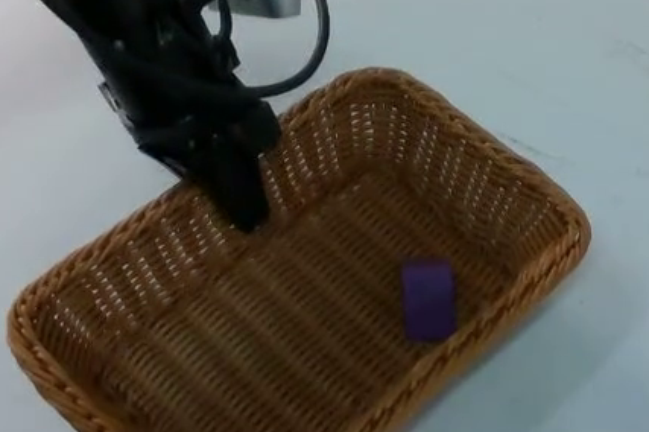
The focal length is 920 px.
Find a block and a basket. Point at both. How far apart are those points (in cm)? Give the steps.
Block: at (424, 300), depth ≈ 54.2 cm
Basket: at (528, 233), depth ≈ 56.3 cm
Difference across the image ≈ 7.6 cm
Depth difference = 56.3 - 54.2 = 2.1 cm
Straight-line distance = √(difference across the image² + depth difference²) = √(7.6² + 2.1²) = 7.9 cm
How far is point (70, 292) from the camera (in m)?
0.516
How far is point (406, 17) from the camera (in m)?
0.727
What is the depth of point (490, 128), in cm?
66.3
